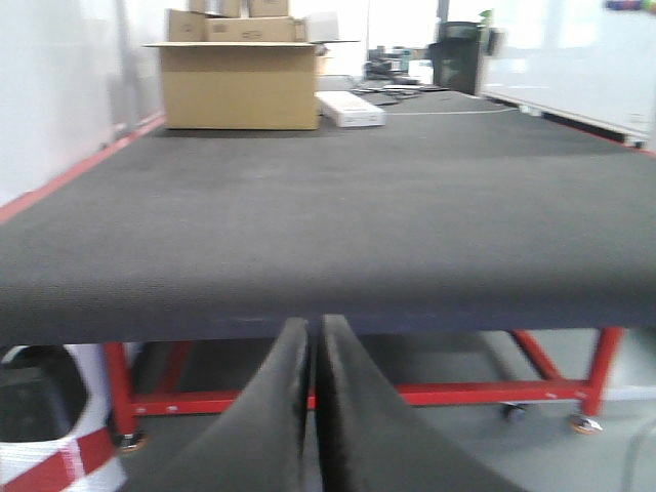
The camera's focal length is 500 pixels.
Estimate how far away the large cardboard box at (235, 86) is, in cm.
146.4
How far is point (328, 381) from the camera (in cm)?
9.1
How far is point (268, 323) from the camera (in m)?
0.581
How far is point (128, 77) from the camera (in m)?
1.572
